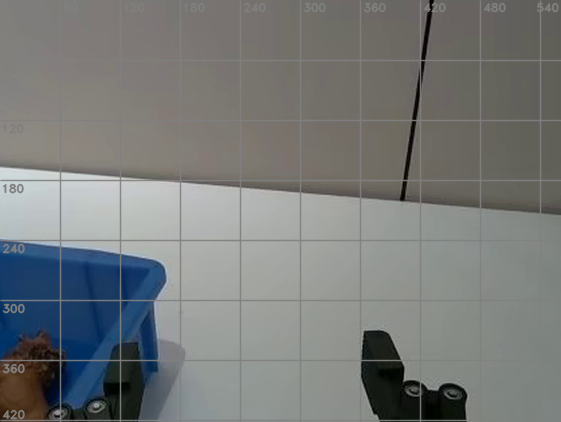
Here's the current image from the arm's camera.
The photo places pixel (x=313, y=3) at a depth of 48.8 cm.
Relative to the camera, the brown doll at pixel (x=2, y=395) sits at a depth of 27.7 cm.
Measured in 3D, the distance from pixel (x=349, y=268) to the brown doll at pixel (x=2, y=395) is 27.8 cm.
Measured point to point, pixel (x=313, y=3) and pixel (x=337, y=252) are 22.7 cm apart.
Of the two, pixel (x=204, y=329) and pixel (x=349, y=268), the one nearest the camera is pixel (x=204, y=329).
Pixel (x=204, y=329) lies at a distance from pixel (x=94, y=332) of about 7.7 cm.
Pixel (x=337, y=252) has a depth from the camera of 47.1 cm.
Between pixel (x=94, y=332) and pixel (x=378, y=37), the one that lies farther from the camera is pixel (x=378, y=37).
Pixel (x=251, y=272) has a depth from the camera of 43.9 cm.
